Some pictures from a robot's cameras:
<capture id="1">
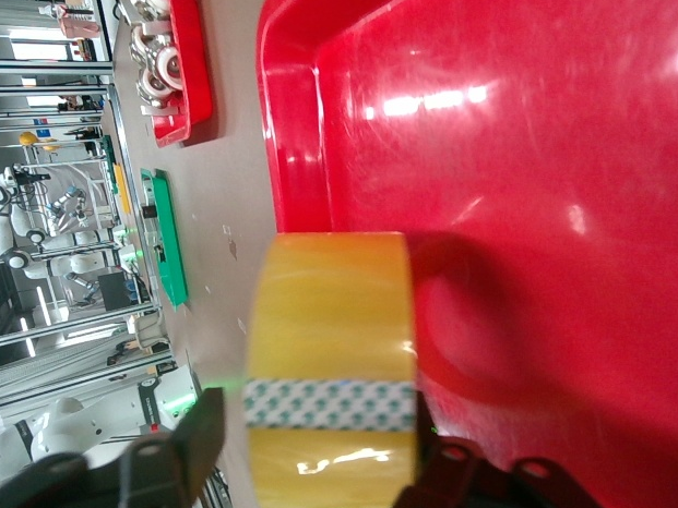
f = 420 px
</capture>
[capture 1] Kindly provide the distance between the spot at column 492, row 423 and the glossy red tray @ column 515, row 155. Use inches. 4.4 inches.
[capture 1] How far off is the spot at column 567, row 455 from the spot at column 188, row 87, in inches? 17.8 inches.
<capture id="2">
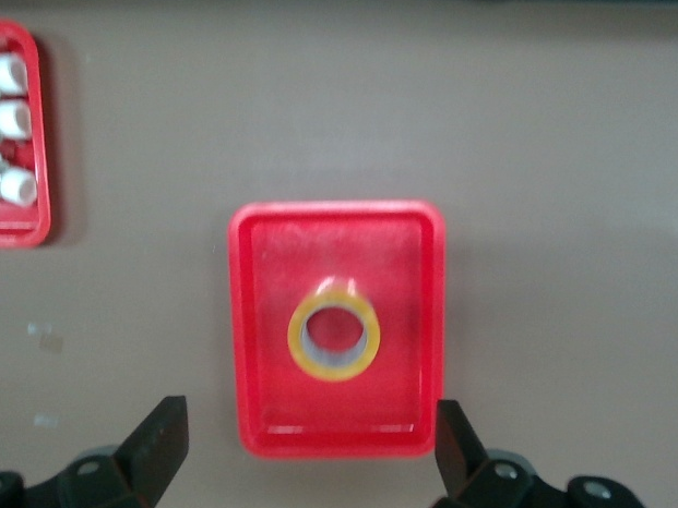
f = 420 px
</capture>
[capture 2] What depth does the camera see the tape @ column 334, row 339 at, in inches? 22.1 inches.
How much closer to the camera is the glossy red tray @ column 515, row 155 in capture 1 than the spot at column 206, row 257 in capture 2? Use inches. 16.1 inches.
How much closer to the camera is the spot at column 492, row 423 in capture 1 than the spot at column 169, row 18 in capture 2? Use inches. 13.3 inches.
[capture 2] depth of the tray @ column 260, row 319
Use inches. 22.0 inches.
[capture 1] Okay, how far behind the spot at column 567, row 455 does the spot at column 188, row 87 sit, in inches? 11.6 inches.
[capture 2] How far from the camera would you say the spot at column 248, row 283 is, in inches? 21.4 inches.
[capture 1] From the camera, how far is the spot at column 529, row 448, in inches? 6.4 inches.
